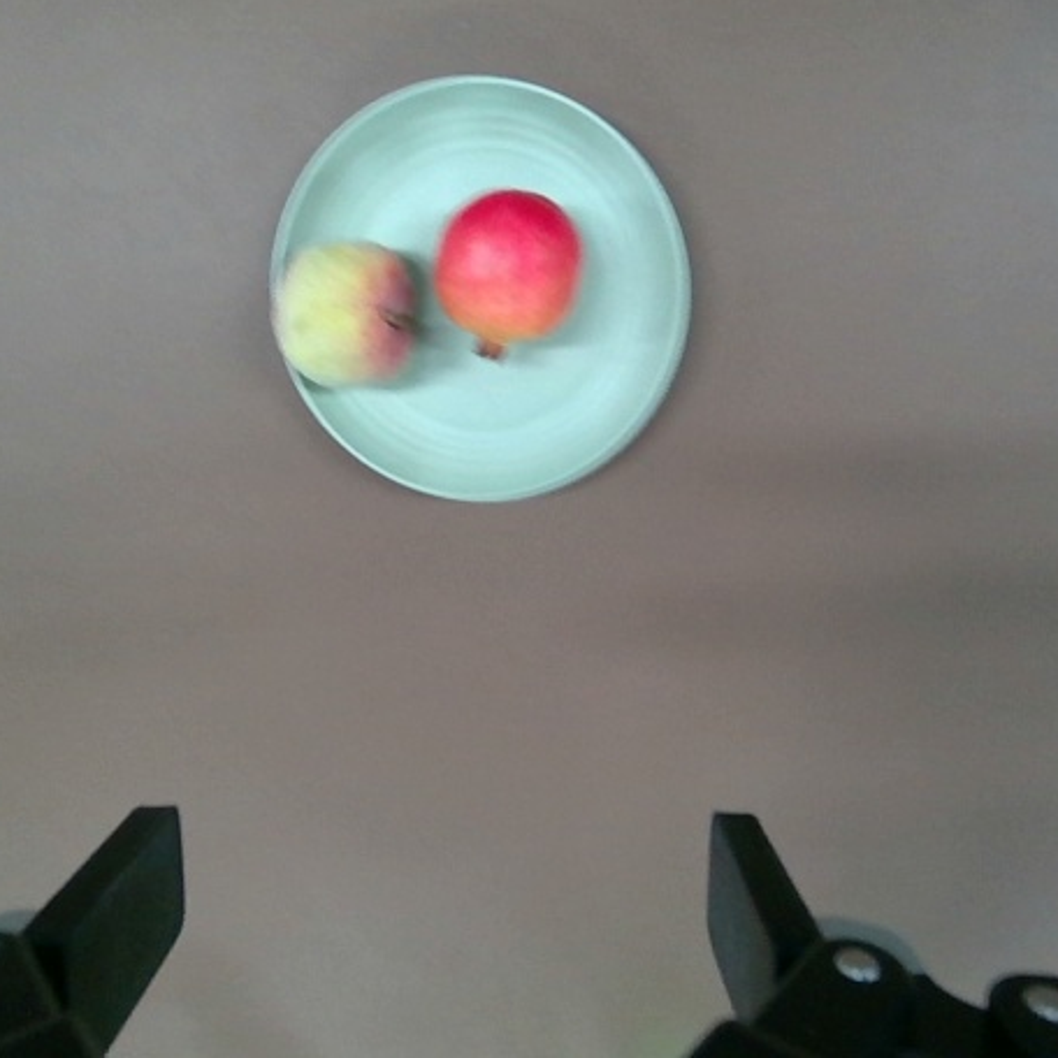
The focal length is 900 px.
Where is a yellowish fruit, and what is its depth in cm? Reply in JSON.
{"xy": [344, 314], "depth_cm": 47.4}
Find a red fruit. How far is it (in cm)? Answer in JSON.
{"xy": [509, 270], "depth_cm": 44.4}
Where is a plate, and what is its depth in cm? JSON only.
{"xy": [576, 409], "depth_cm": 52.2}
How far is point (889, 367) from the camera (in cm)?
51.2
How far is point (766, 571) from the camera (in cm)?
54.8
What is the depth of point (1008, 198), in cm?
48.5
